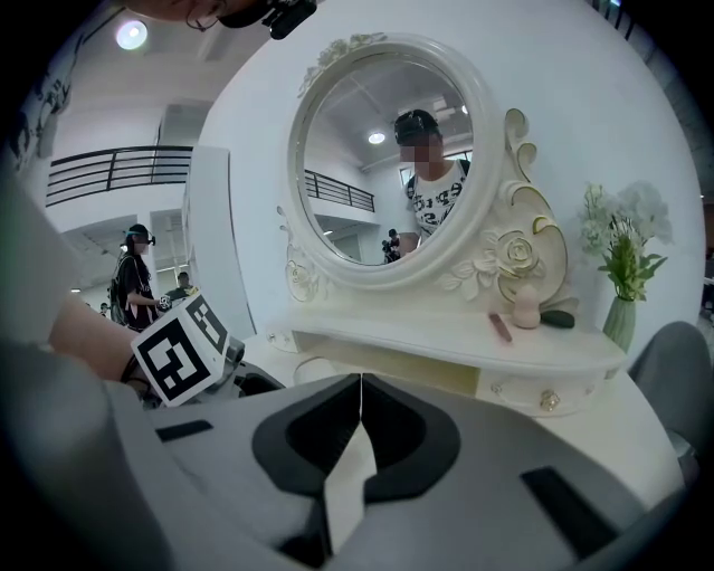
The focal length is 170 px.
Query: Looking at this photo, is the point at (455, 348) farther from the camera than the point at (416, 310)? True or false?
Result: false
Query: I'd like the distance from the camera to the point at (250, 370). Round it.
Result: about 18 cm
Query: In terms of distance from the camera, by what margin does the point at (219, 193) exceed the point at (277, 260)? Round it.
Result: about 22 cm
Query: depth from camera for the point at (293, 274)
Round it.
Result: about 50 cm
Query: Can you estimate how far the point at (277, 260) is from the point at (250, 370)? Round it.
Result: about 52 cm
